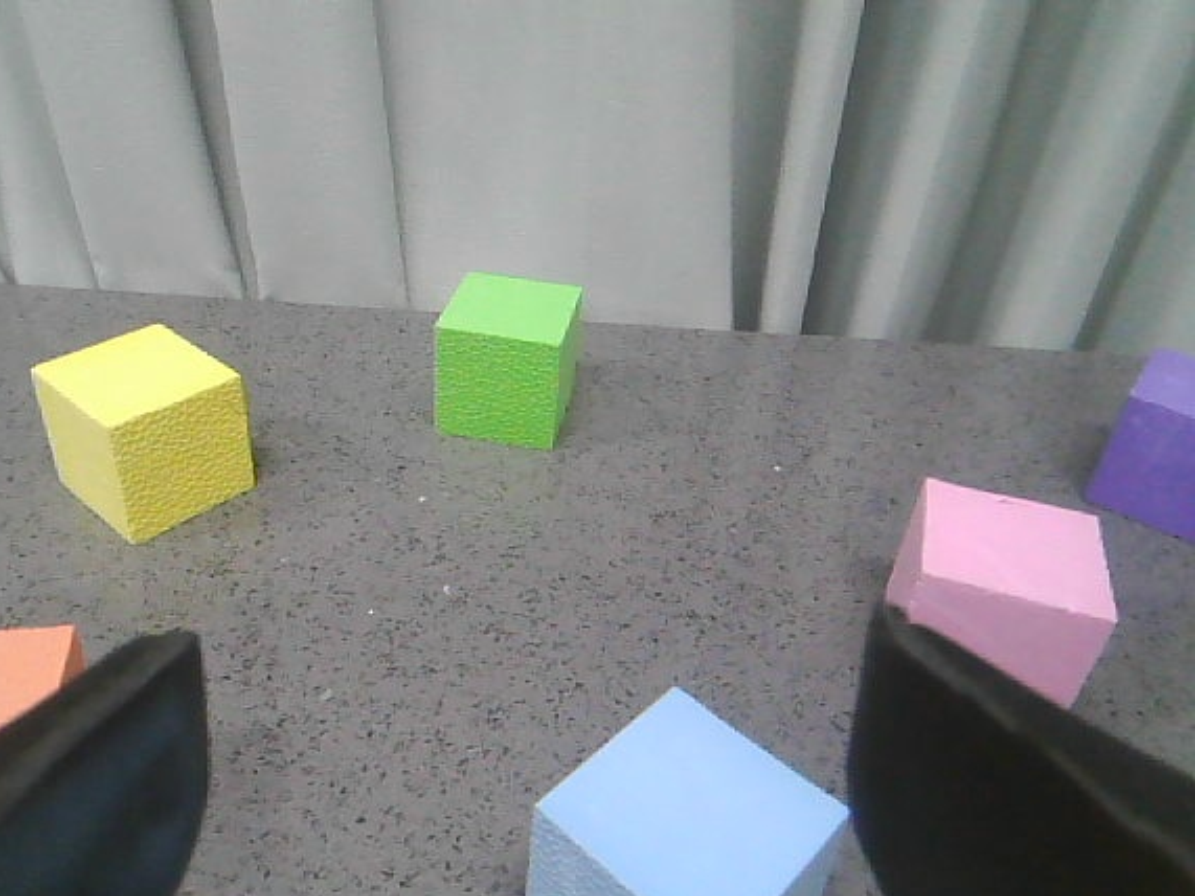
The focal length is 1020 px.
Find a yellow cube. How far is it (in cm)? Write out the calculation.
Pixel: (141, 409)
Endpoints: (57, 464), (245, 399)
Size in the image = √((245 - 57)² + (464 - 399)²) = 199 px
Physical size ≈ 8.7 cm
Depth = focal length · physical size / size in the image = 1020 · 8.7 / 199 = 44.6 cm
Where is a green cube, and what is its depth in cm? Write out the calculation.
Pixel: (509, 333)
Endpoints: (494, 439), (516, 280)
Size in the image = √((516 - 494)² + (439 - 280)²) = 161 px
Physical size ≈ 8.1 cm
Depth = focal length · physical size / size in the image = 1020 · 8.1 / 161 = 51.3 cm
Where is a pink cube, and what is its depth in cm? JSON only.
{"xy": [1001, 574], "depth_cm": 35.5}
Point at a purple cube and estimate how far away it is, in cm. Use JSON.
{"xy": [1145, 472], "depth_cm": 46.9}
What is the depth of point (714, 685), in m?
0.386
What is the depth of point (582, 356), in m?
0.581
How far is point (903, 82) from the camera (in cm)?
56.5
